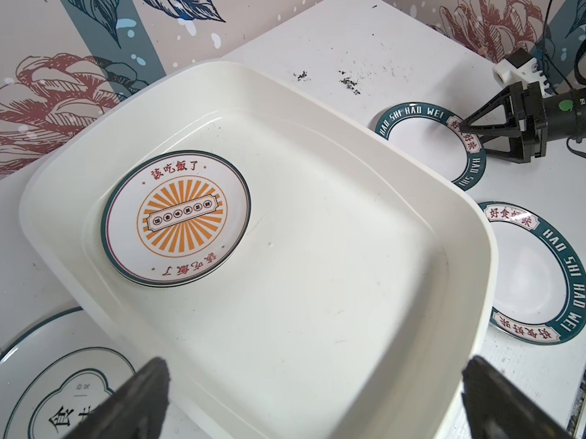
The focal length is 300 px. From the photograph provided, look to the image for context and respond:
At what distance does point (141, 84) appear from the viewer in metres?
0.516

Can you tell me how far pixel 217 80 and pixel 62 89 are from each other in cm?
21.5

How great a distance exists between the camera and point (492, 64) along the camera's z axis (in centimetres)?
58.6

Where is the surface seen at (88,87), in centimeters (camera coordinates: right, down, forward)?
(-30.4, -18.7, 46.5)

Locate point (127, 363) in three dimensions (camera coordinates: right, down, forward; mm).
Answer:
(-172, 141, 344)

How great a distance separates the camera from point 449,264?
377 mm

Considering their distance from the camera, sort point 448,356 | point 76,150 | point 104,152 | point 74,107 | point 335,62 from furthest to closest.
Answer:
point 335,62 → point 74,107 → point 104,152 → point 76,150 → point 448,356

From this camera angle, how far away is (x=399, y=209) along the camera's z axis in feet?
1.347

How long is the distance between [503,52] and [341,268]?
0.618 m

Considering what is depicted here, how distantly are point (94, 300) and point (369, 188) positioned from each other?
334 mm

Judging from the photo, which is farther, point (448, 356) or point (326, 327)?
point (326, 327)

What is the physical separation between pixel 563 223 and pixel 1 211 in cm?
78.2

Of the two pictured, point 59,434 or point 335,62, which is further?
point 335,62

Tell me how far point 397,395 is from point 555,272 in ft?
0.892

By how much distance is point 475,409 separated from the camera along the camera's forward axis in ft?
0.288

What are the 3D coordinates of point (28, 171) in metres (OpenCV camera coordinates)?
(-0.368, -0.065, 0.450)

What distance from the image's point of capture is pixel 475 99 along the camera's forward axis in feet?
1.761

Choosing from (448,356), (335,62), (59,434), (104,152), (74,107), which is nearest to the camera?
(448,356)

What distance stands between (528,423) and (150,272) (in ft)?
1.225

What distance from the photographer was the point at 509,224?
417mm

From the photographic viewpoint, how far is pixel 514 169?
0.466 m

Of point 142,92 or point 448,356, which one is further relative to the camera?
point 142,92

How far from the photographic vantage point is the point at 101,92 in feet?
1.580
